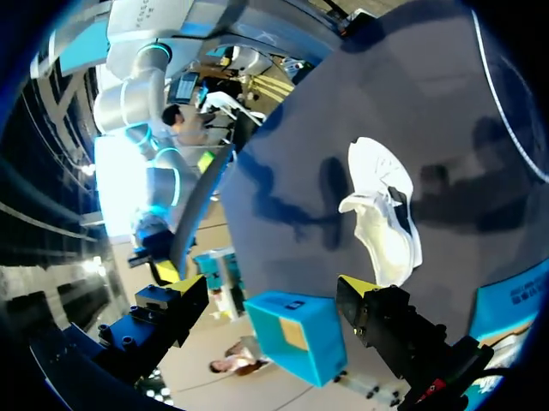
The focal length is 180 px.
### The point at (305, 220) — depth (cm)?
Around 53.2 centimetres.

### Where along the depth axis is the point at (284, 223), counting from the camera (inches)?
About 24.4 inches.

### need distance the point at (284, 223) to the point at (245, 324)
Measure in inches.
Looks like 95.1 inches.

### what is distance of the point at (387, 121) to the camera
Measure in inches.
The camera is 11.3 inches from the point at (387, 121).

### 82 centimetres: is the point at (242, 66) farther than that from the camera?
yep

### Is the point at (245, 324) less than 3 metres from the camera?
yep

